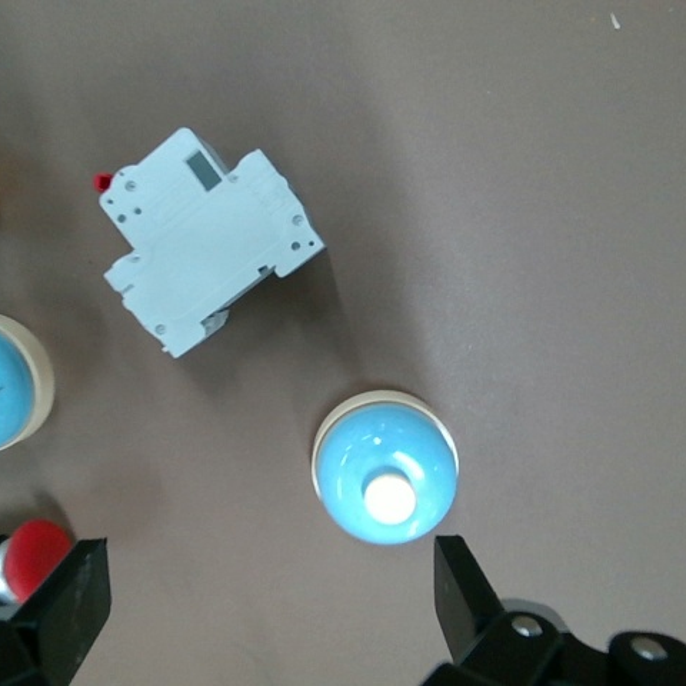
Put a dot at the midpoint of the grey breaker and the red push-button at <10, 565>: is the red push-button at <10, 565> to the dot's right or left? left
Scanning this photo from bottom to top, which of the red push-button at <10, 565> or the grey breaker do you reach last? the grey breaker
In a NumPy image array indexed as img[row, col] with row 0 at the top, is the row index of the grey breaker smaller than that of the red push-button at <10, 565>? yes
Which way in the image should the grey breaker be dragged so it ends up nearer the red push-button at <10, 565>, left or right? left
